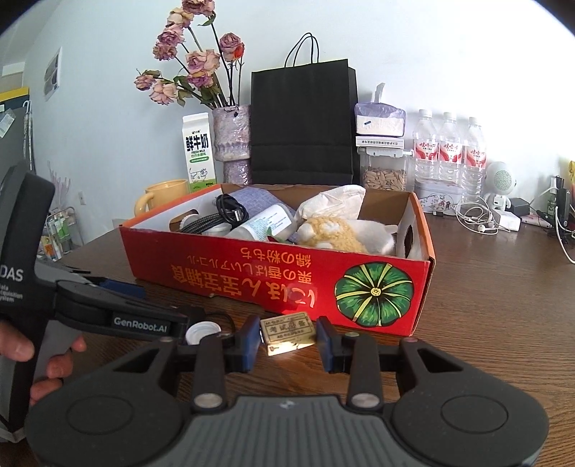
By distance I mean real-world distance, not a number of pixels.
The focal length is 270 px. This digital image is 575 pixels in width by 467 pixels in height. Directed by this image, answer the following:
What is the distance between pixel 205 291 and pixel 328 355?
186mm

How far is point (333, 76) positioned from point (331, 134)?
0.135 meters

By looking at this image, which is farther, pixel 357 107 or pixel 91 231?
pixel 91 231

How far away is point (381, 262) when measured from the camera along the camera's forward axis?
0.574 feet

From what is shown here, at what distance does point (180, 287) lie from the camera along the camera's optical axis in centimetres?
27.2

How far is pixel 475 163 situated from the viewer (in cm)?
47.2

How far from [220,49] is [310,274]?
580mm

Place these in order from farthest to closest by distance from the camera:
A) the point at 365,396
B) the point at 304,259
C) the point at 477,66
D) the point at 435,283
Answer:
1. the point at 477,66
2. the point at 435,283
3. the point at 304,259
4. the point at 365,396

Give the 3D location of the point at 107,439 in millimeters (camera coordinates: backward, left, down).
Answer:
(-35, 37, 37)

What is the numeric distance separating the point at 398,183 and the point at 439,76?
0.315 metres

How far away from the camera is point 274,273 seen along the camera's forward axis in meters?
0.213

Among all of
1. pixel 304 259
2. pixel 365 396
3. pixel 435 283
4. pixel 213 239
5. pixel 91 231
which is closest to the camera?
pixel 365 396

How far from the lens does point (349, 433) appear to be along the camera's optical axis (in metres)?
0.045

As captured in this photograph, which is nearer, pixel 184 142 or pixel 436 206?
pixel 436 206

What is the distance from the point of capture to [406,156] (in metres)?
0.483

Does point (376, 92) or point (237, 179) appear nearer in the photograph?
point (376, 92)

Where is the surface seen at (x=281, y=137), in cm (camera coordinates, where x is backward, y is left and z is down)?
(-58.4, 1.5, -28.7)

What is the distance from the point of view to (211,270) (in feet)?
0.782

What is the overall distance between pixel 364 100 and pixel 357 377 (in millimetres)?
674

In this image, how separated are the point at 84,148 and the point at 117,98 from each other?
462mm

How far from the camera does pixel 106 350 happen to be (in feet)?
0.622

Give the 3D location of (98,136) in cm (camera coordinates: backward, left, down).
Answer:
(-99.5, 96.3, -62.5)

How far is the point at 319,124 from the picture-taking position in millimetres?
533
